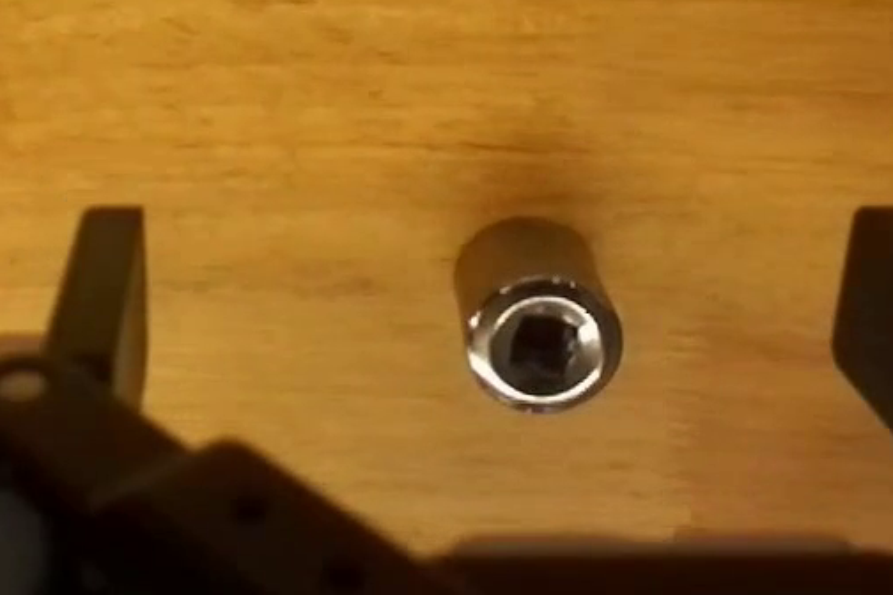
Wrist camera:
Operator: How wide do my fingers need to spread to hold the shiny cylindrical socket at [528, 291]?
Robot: Approximately 2.5 cm.
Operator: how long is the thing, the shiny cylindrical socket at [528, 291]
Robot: Approximately 3.6 cm.
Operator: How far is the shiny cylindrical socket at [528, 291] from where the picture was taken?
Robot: Approximately 22.1 cm.
